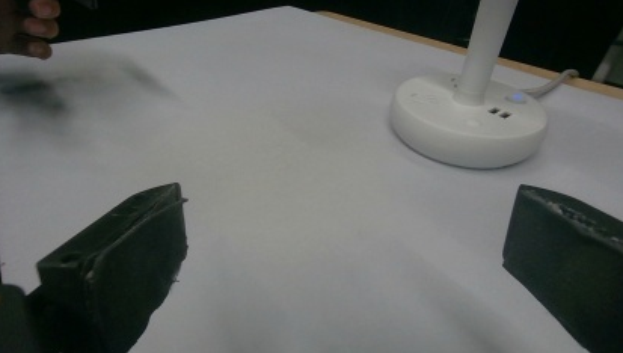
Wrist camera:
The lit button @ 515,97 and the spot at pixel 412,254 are 17.6 cm apart.
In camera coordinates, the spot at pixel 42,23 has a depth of 29.8 cm.
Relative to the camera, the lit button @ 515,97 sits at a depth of 26.6 cm.
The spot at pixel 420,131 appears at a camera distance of 24.3 cm.
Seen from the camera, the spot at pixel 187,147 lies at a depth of 26.0 cm.
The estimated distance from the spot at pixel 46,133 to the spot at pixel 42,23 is 10.9 cm.
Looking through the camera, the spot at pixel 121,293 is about 6.2 cm away.
